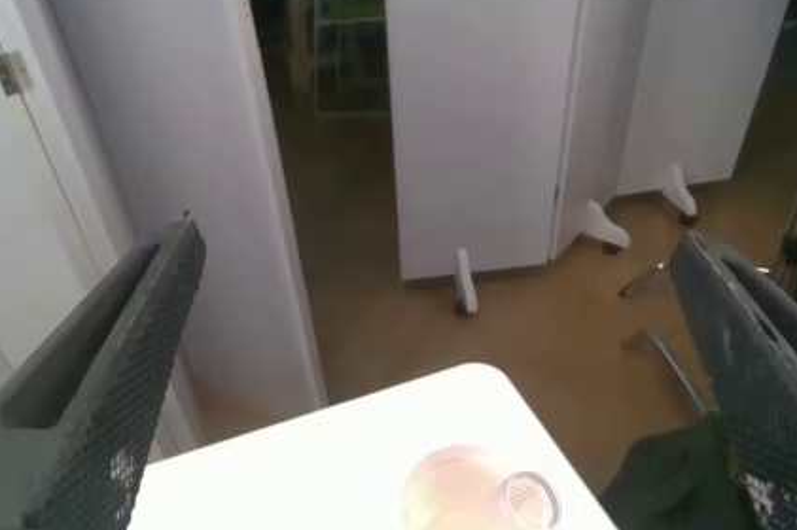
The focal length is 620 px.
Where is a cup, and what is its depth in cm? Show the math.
Pixel: (479, 506)
Edge pixels: (402, 522), (557, 522)
Size in the image = 557 - 402 = 155 px
True size: about 7.5 cm
Distance = focal length * true size / size in the image = 620 * 7.5 / 155 = 30.0 cm
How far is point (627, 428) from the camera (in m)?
1.270
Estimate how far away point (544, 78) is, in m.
1.342
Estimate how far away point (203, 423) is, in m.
1.300
